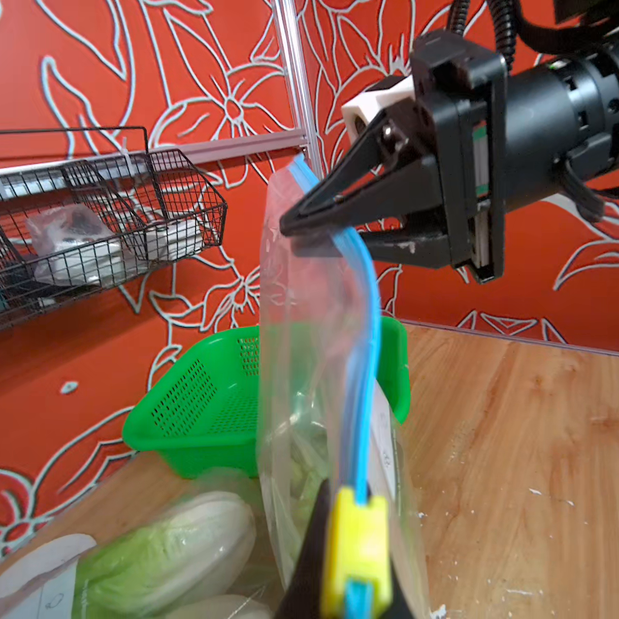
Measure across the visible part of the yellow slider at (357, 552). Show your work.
Actual size ~ 1.2 cm
Edges: (326, 552), (389, 552)
Size in pixels = 389 - 326 = 63 px
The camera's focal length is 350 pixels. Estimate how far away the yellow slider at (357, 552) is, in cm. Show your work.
Depth = focal length * actual size / size in pixels = 350 * 1.2 / 63 = 6.7 cm
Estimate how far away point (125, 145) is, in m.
0.472
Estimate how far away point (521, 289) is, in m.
0.690
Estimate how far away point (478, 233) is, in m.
0.164
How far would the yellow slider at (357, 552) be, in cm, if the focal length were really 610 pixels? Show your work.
Depth = focal length * actual size / size in pixels = 610 * 1.2 / 63 = 11.6 cm
